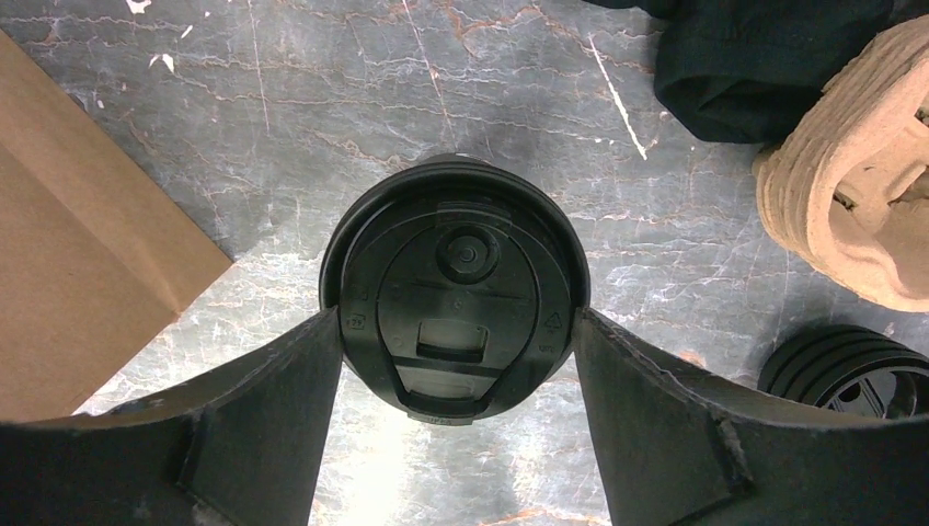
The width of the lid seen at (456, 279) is 85 millimeters.
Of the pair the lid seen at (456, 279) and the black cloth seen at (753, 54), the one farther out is the black cloth.
